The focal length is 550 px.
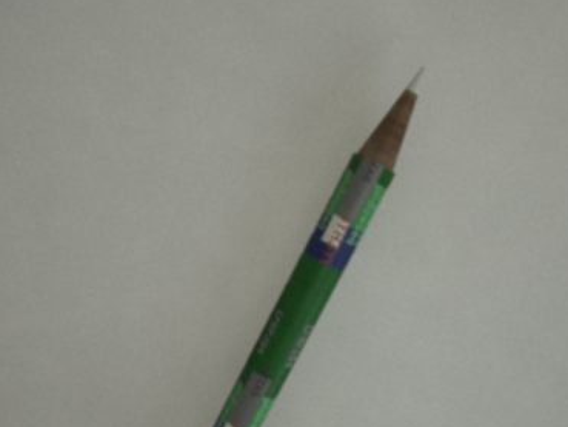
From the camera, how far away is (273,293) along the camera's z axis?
5.88 inches

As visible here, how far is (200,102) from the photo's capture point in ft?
0.468

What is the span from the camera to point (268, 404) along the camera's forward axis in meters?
0.143

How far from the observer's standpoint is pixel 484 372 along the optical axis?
15.3 cm

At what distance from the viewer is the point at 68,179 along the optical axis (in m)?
0.145

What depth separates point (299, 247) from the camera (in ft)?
0.485

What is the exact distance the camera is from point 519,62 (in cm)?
14.2

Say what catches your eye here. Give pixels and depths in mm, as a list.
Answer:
- marker [297, 310]: 138 mm
